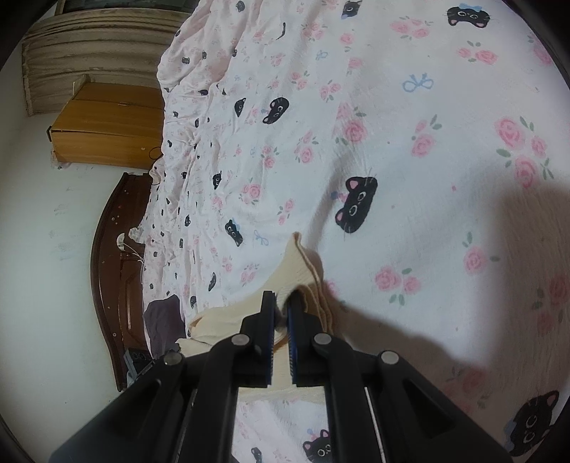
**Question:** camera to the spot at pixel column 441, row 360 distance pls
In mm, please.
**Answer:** About 63mm.

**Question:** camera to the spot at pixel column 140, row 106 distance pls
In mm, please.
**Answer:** About 1326mm.

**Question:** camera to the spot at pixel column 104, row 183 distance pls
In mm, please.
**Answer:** About 1420mm.

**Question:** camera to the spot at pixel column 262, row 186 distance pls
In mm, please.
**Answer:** About 203mm.

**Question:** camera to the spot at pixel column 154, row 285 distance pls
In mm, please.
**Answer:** About 1050mm.

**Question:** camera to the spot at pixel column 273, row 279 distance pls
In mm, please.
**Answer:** About 165mm.

